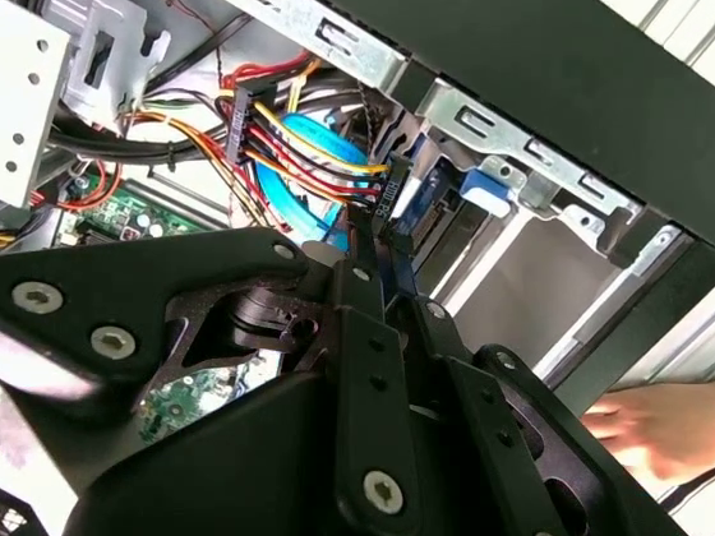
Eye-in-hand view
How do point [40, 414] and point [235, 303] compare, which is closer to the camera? point [40, 414]
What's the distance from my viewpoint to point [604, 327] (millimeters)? 188 mm
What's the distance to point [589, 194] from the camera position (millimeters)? 167 mm
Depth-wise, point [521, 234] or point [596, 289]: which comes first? point [596, 289]
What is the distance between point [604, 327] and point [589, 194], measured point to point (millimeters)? 53 mm
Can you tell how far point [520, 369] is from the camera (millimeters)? 122 mm
